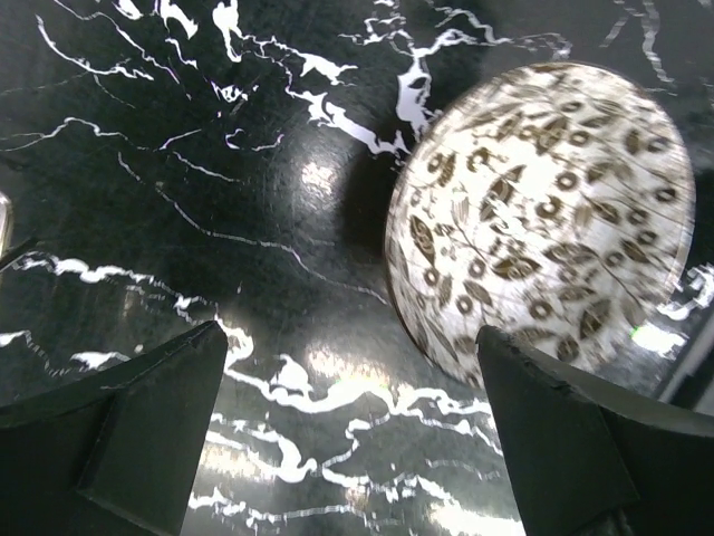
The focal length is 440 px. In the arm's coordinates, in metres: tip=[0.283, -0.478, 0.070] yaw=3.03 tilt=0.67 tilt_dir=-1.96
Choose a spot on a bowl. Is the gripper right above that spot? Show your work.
Bowl: at (541, 218)
Going straight down, the gripper lands at: (330, 289)
Error right in the image ~ 0.094 m
Error up in the image ~ 0.033 m
Image right, in the arm's axes = (cos(yaw), sin(yaw)) = (cos(3.03), sin(3.03)) = (-0.994, 0.111)
Image up, in the arm's axes = (-sin(yaw), cos(yaw)) = (-0.111, -0.994)
Move = error right * image right + error up * image up = 0.094 * (-0.994, 0.111) + 0.033 * (-0.111, -0.994) = (-0.097, -0.022) m
New position = tip + move = (0.283, -0.478) + (-0.097, -0.022) = (0.186, -0.500) m
Length of the move = sqrt((-0.097)**2 + (-0.022)**2) = 0.099 m
Lined up (within 0.02 m)? 0.099 >= 0.02, so no
